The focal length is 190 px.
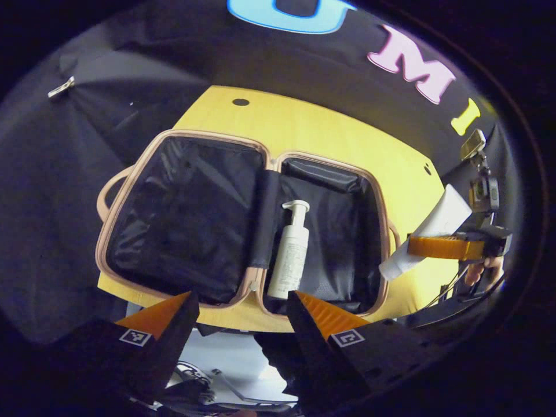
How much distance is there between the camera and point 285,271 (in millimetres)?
256

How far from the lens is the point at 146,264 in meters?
0.199

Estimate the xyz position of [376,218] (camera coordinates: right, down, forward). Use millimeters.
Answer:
(194, 19, 327)

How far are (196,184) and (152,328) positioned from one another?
0.850 ft

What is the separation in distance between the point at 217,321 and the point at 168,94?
0.780 metres

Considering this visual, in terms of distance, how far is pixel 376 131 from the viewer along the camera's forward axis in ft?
2.073

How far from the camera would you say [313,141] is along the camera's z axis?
486mm

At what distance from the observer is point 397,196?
1.563ft

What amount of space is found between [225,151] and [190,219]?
164 millimetres

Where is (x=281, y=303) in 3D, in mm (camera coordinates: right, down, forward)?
(11, 161, 244)

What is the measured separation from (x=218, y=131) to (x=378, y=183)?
1.315 ft

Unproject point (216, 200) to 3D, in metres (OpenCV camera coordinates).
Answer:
(-0.096, -0.015, 0.277)

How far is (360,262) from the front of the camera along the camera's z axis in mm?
319

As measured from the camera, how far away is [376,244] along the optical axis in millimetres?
310

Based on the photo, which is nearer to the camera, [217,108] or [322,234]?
[322,234]

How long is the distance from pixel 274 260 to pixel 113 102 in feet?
2.351

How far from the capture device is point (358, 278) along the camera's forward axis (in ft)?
0.996

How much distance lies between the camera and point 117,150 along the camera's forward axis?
433mm

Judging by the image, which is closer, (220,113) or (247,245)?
(247,245)

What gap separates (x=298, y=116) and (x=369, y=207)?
0.401 metres

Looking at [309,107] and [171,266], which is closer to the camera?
[171,266]
